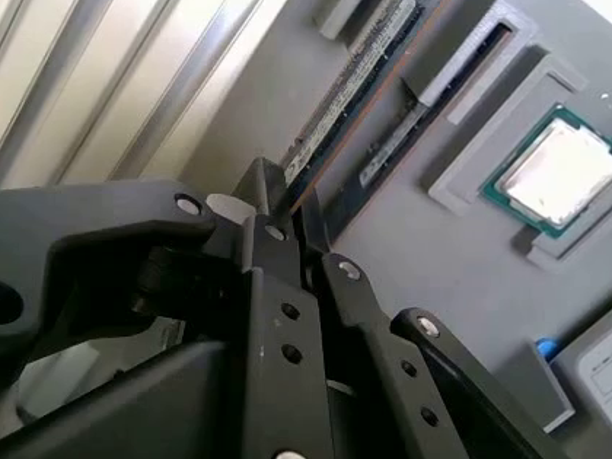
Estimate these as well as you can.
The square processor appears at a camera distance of 18.9cm.
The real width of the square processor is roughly 3.6cm.
